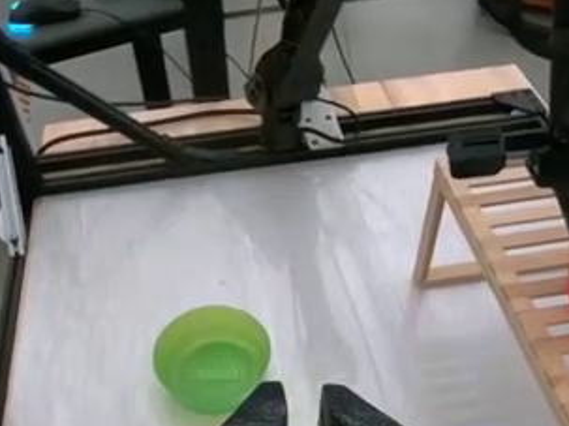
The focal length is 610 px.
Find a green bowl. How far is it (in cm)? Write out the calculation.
Position in the image: (213, 342)
Opposite edges: (172, 395), (251, 317)
Span in the image = sqrt((251 - 172)^2 + (395 - 317)^2) = 111 px
Actual span ≈ 12.0 cm
Depth = focal length * actual span / span in the image = 610 * 12.0 / 111 = 65.9 cm
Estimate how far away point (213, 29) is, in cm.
115.1
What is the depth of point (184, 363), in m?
0.670
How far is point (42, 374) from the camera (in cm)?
69.9
